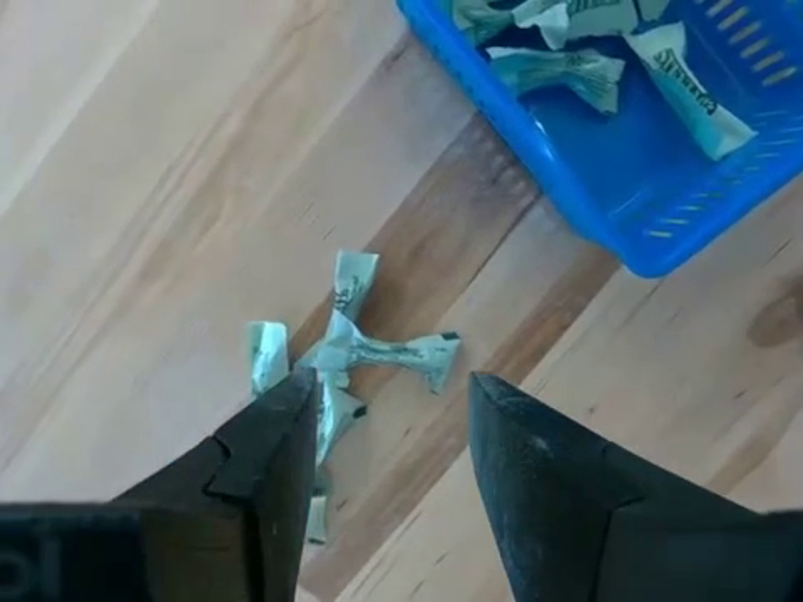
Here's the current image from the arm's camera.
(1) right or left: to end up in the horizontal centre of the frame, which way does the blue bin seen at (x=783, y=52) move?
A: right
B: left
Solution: B
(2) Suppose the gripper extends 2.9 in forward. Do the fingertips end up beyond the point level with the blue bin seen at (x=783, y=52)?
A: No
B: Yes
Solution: A
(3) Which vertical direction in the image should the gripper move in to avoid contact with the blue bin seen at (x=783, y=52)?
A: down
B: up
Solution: A
